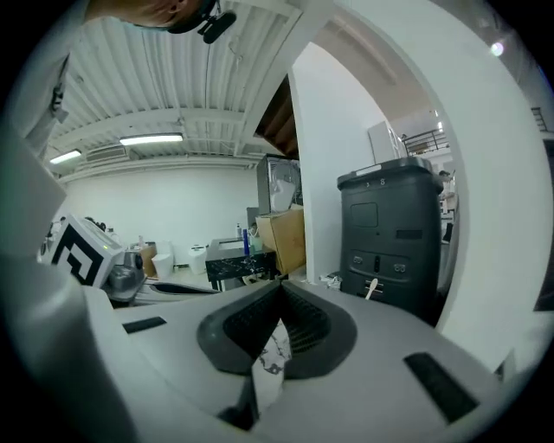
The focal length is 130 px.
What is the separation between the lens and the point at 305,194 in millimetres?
941

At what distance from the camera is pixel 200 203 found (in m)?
2.962

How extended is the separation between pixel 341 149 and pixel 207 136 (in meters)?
2.701

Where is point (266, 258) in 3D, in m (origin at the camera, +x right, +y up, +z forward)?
(-0.108, -0.310, 0.954)

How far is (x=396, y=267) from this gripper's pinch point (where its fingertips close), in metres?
0.679

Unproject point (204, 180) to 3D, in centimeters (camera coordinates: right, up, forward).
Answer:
(-193.9, 94.1, 301.5)

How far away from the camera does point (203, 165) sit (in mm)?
2923

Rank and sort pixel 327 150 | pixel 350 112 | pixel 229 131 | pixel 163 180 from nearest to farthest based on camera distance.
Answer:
pixel 327 150 → pixel 350 112 → pixel 229 131 → pixel 163 180

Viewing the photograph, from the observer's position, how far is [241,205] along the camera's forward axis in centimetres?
344.4

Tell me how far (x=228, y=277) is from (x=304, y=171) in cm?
93.4

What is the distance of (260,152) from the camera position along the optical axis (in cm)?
298.6

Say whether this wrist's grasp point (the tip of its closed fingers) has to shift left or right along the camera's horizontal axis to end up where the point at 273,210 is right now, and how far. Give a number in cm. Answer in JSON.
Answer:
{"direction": "left", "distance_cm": 9.2}

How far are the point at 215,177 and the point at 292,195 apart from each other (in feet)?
7.819

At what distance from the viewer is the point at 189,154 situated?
2.783 meters

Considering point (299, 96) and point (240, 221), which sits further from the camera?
point (240, 221)

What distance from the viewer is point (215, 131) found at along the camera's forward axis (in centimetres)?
223.4

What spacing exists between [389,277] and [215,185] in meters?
3.621

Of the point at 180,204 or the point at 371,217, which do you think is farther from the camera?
the point at 180,204

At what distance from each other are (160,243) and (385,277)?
385.7 cm

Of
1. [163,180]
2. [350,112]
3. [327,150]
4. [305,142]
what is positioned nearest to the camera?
[305,142]

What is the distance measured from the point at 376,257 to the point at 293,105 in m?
1.309

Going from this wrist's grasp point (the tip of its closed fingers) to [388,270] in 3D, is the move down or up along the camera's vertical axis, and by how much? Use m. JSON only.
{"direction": "down", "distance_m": 0.204}

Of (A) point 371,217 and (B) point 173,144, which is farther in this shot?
(B) point 173,144

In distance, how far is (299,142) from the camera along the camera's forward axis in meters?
0.954

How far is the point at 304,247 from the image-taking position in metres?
1.023

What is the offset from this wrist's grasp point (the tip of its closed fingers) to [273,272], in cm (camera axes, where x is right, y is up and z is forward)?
(-5.1, -38.0, 87.6)

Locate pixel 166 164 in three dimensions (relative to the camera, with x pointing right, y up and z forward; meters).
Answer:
(-2.730, 1.256, 2.429)
